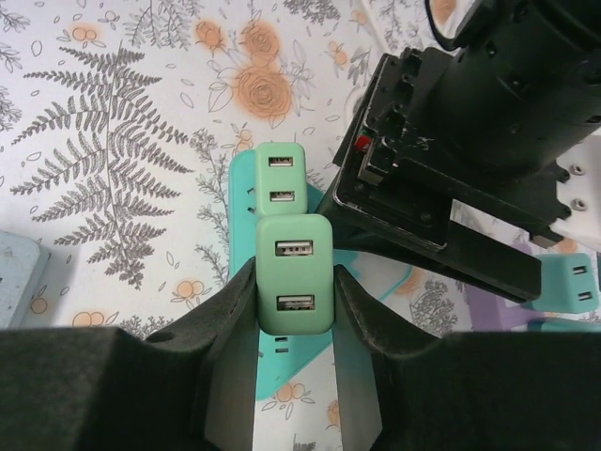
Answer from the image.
Out of the teal triangular socket at (242, 188) and the green plug at (294, 278), the one further from the camera is the teal triangular socket.
The spot at pixel (557, 289) sits 0.258 metres from the camera.
The z-distance from the camera to the spot at pixel (140, 174) is 0.238 metres.
Between the spot at pixel (44, 93) and the spot at pixel (33, 240), the one more in the foreground is the spot at pixel (33, 240).
Ranking the spot at pixel (402, 21) and the spot at pixel (549, 308) by depth, the farther comes out as the spot at pixel (402, 21).
Relative to the camera, the spot at pixel (401, 282) sits at a depth of 0.237 metres.
The distance of the spot at pixel (549, 308) from the green plug at (294, 278) is about 0.234 metres.
